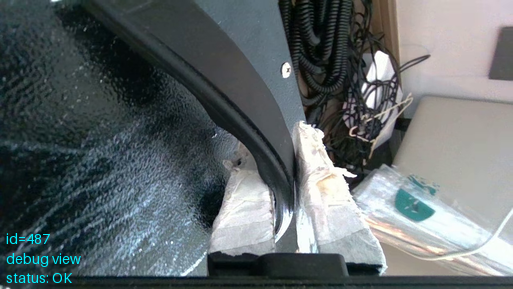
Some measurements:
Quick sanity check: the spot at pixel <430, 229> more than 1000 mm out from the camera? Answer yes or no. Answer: No.
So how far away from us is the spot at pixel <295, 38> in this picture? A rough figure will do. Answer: 505 mm.
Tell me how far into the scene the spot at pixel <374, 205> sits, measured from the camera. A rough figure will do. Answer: 613 mm.
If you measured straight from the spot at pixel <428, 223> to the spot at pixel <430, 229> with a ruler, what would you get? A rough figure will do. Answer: 11 mm.
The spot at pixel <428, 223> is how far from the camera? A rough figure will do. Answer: 582 mm.
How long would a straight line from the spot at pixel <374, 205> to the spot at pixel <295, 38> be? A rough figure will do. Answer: 418 mm.
